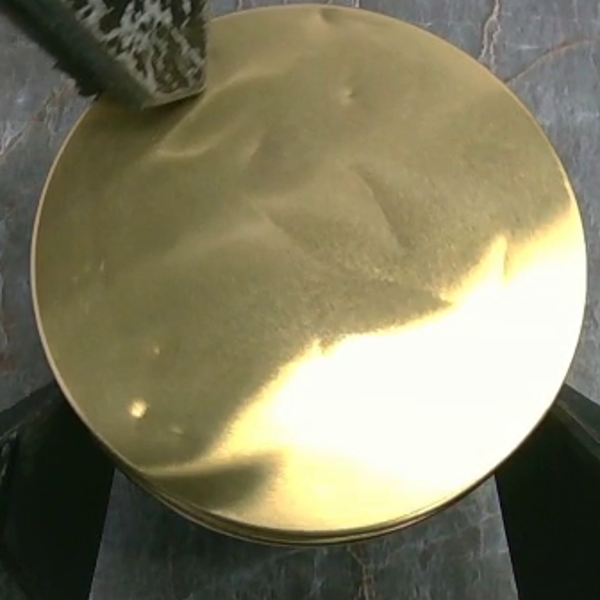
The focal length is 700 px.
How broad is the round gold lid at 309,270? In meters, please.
~0.080 m

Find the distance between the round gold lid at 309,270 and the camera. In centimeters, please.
~10.0 cm

